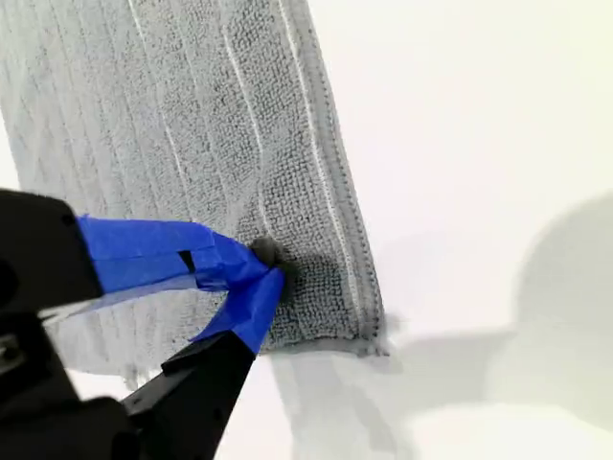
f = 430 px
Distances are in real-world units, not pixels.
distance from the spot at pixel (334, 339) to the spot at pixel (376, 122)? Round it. around 7 centimetres
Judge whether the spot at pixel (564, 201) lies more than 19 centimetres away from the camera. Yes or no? no
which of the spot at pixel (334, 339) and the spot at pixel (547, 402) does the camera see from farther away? the spot at pixel (334, 339)
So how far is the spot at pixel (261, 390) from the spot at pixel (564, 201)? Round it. around 13 centimetres
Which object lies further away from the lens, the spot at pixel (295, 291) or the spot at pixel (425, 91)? the spot at pixel (295, 291)
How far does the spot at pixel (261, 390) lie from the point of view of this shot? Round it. around 17 centimetres
